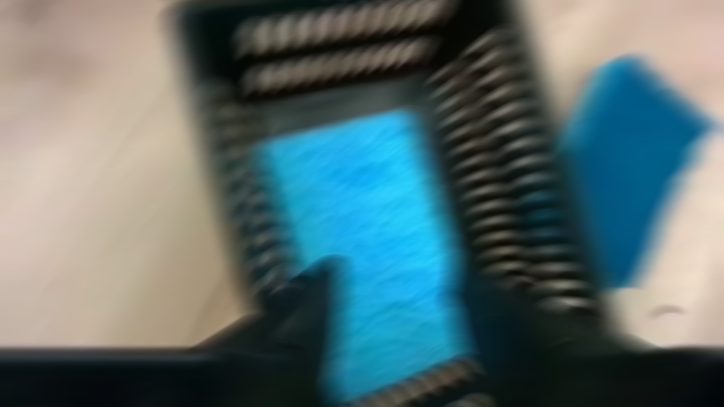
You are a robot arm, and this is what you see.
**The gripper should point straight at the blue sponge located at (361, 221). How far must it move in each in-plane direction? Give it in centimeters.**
1.2 cm to the left, 0.2 cm up

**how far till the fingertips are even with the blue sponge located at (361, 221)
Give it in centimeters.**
3.3 cm

